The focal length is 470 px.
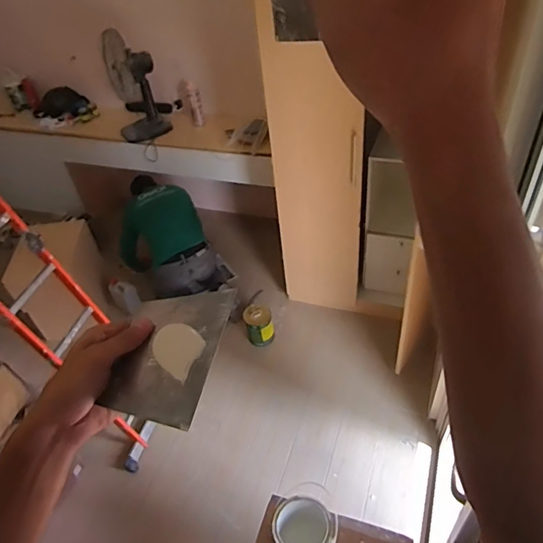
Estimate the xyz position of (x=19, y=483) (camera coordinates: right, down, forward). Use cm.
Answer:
(-20.7, 17.4, 38.2)

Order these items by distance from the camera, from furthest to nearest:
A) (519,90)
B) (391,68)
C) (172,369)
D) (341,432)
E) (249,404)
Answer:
(249,404) > (341,432) > (519,90) > (172,369) > (391,68)

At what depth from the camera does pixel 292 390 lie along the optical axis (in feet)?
8.04

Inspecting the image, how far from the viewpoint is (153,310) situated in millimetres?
452

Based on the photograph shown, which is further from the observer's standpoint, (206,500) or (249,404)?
(249,404)

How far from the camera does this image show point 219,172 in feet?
9.56

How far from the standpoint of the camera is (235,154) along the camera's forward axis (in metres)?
2.80

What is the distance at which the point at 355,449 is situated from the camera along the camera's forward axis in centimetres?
209.9

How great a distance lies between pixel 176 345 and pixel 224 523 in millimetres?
1820

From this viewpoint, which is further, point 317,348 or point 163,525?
point 317,348

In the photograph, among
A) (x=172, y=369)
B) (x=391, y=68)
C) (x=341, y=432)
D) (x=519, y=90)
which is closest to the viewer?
(x=391, y=68)

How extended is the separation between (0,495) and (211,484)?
74.21 inches

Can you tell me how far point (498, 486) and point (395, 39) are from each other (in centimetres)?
22.3

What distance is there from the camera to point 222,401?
8.253ft

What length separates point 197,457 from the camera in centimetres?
219.9

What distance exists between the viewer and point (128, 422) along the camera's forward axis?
2.19 m

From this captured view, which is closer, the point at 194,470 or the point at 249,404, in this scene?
the point at 194,470

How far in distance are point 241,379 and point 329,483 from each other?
2.469ft

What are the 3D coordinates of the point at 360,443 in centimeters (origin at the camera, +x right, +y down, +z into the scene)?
(40.4, 78.0, 210.3)

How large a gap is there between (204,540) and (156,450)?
0.48 metres

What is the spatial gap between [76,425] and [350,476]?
187.1 cm

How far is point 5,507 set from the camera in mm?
381

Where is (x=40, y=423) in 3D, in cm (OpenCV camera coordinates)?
(-18.6, 12.3, 37.7)
